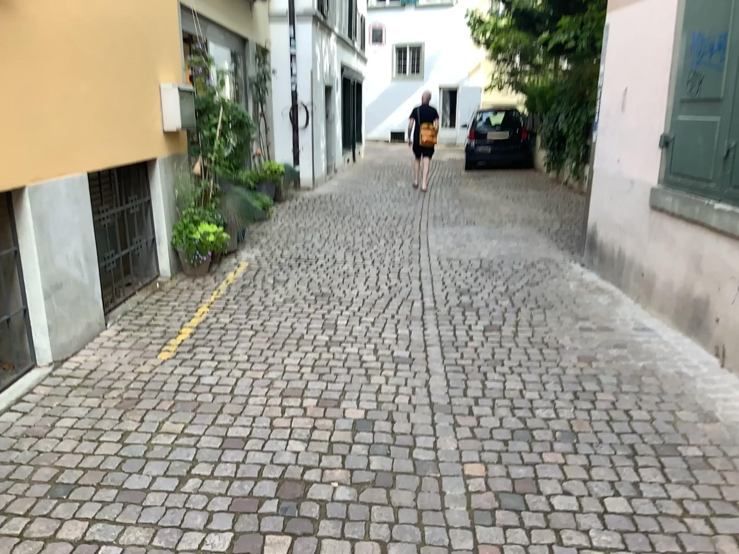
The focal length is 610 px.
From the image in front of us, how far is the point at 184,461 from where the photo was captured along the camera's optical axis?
8.27 ft

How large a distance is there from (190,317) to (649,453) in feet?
9.59

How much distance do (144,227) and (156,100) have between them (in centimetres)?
100

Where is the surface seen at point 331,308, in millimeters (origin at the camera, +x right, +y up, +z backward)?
(-228, -229, -4465)

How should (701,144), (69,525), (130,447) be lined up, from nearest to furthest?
(69,525), (130,447), (701,144)

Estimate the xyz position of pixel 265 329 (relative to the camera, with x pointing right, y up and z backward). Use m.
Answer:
(-0.64, -0.34, -4.03)

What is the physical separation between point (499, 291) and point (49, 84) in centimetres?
339

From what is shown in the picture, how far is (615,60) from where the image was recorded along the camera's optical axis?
491cm

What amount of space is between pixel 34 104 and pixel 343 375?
2.12 m

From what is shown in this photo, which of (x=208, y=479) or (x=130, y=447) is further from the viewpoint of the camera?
(x=130, y=447)

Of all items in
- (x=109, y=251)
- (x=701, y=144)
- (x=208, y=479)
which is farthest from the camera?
(x=109, y=251)

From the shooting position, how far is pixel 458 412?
2.97 meters

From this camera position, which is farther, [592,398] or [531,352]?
[531,352]

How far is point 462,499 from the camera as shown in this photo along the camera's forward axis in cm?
232

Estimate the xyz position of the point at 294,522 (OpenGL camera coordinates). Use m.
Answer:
(-0.24, -0.87, -2.17)

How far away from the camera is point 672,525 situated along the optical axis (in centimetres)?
217

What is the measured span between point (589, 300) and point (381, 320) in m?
1.63

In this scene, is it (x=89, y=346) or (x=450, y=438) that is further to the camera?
(x=89, y=346)

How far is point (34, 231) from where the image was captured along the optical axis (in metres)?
3.13

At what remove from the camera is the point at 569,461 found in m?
2.55

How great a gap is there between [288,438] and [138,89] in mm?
3000

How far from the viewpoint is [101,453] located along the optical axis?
8.41 ft

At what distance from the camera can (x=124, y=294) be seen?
4.47 m
